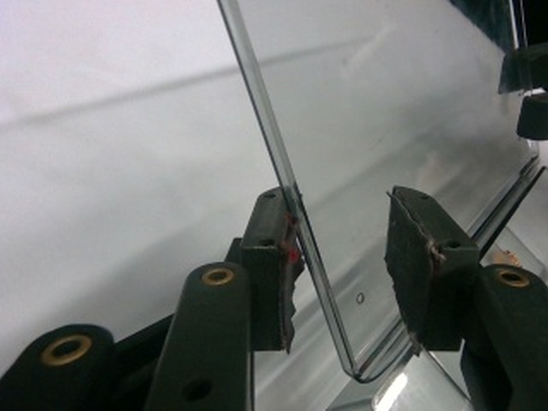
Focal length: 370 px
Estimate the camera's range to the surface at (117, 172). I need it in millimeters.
161 mm.
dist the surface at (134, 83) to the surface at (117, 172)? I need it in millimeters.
54 mm.
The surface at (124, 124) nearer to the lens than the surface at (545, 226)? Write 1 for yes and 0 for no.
1
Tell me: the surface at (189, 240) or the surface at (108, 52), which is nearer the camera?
The surface at (189, 240).
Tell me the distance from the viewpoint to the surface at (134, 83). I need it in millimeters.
189 mm.
